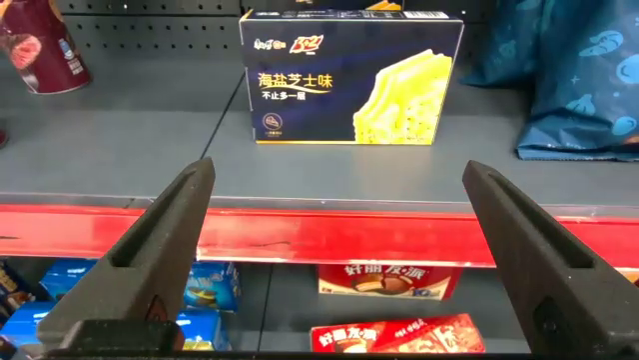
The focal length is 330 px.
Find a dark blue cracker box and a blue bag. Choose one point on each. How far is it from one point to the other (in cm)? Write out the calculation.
Dark blue cracker box: at (349, 69), depth ≈ 26.2 cm
Blue bag: at (582, 125), depth ≈ 26.9 cm
Offset in the image plane ≈ 19.8 cm
Depth offset = 26.9 - 26.2 = 0.7 cm
Distance = √(offset in the image plane² + depth offset²) = √(19.8² + 0.7²) = 19.8 cm
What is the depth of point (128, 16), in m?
0.467
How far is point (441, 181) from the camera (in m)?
0.261
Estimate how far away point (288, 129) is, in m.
0.294
